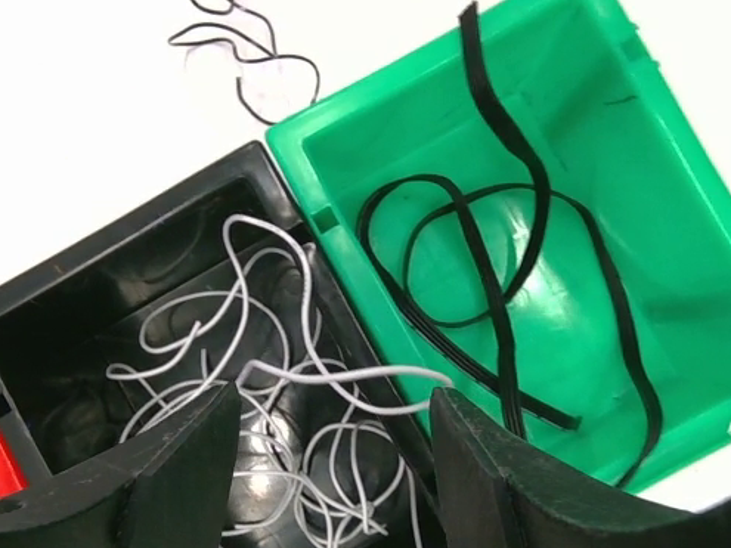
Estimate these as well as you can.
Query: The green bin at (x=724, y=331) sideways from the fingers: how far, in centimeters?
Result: right: 13.6
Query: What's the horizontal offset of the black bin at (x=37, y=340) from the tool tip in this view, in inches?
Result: left: 4.3
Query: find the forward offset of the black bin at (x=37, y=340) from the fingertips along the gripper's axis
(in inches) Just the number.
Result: 1.9
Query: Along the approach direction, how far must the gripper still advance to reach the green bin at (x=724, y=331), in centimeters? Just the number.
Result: 4.5
